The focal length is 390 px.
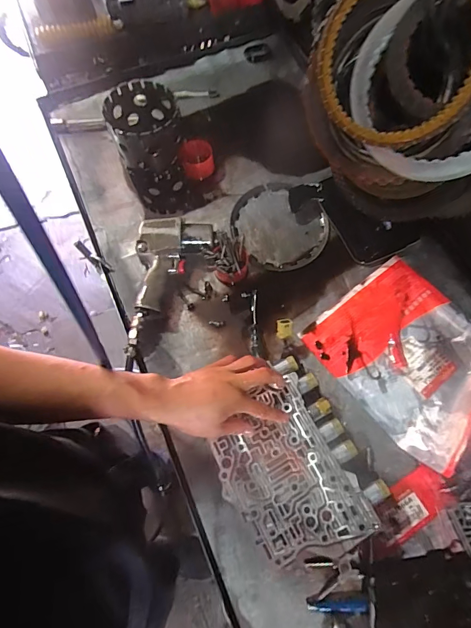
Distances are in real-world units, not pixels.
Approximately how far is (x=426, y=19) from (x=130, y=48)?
0.876 metres

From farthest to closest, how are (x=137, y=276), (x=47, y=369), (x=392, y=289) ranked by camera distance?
(x=137, y=276) > (x=392, y=289) > (x=47, y=369)

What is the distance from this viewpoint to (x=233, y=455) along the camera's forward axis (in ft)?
1.729

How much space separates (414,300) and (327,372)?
21.2 cm

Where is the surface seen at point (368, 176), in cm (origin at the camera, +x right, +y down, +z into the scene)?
(15.2, -15.6, 42.1)

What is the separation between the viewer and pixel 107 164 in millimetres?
872

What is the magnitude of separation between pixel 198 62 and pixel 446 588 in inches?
45.70

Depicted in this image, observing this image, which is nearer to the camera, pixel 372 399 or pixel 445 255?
pixel 372 399

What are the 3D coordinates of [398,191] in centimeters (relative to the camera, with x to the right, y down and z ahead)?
(19.5, -14.7, 44.0)

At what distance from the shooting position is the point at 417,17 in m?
0.341

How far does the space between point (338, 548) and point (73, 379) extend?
14.72 inches

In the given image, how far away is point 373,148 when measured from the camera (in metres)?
0.395

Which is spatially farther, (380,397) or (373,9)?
(380,397)

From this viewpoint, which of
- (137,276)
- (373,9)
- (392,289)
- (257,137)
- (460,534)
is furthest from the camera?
(257,137)

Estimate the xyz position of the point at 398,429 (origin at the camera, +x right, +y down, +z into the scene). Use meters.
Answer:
(0.256, 0.179, 0.599)

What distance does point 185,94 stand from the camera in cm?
91.7

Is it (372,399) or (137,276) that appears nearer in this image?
(372,399)

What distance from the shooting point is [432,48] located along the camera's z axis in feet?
1.161

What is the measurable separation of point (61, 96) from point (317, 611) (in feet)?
3.752

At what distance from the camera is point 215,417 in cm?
47.8

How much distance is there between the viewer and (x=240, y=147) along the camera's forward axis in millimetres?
1257

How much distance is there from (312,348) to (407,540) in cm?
30.6

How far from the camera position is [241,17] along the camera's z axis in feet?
3.162
